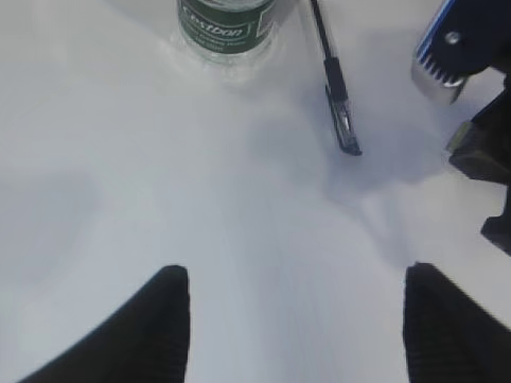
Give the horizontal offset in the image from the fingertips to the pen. 2.8 centimetres right.
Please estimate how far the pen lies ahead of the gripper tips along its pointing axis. 23.9 centimetres.
